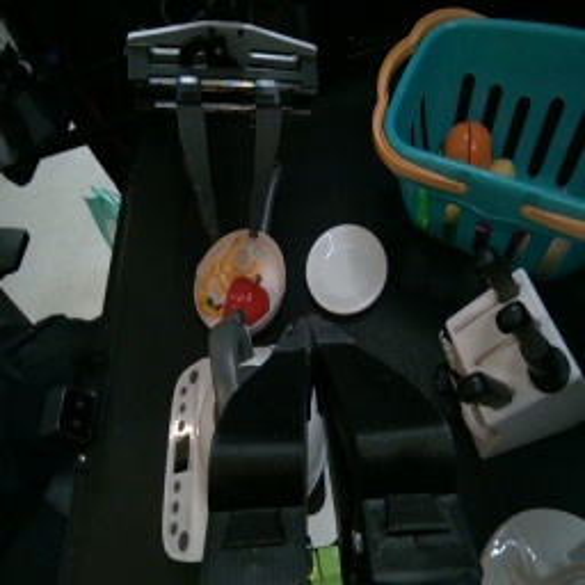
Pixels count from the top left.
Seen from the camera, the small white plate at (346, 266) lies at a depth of 46 cm.
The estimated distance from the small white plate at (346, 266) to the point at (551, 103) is 27 cm.
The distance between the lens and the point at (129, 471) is 41 cm.
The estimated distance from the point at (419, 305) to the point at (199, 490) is 29 cm.
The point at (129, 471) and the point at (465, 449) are 37 cm apart.
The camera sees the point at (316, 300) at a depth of 44 cm.
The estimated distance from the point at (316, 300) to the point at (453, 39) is 28 cm.
